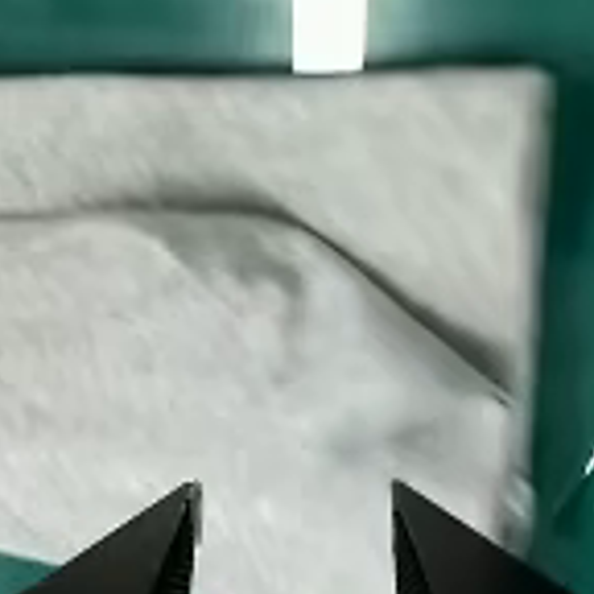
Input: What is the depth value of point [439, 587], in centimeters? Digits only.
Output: 13.8
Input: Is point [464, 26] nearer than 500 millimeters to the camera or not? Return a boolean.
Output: true
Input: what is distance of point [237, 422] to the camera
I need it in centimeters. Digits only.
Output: 25.6
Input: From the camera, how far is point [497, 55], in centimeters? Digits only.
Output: 20.7
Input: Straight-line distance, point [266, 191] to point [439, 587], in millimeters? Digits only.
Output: 120
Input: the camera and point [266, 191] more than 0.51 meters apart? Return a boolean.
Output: false
